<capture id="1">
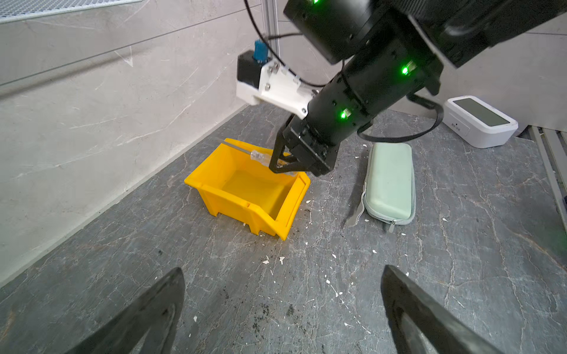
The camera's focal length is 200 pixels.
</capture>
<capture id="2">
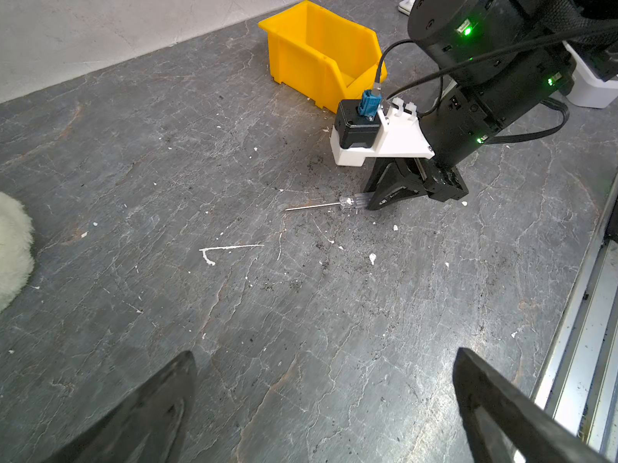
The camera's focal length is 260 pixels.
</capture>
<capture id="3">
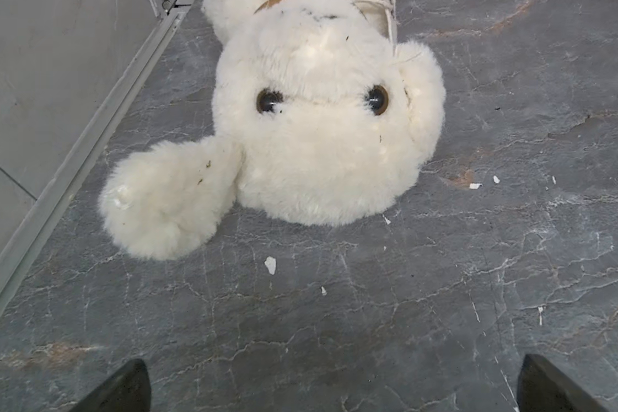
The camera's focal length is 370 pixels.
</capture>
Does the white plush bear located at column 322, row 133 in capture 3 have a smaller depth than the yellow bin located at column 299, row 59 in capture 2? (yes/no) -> yes
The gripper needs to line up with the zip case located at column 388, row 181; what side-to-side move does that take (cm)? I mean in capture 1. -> 19.1 cm to the right
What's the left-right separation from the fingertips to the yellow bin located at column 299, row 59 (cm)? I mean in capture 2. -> 3.8 cm to the left
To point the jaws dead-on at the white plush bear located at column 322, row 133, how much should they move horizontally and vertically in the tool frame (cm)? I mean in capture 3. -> 0.5 cm to the left and 2.8 cm up
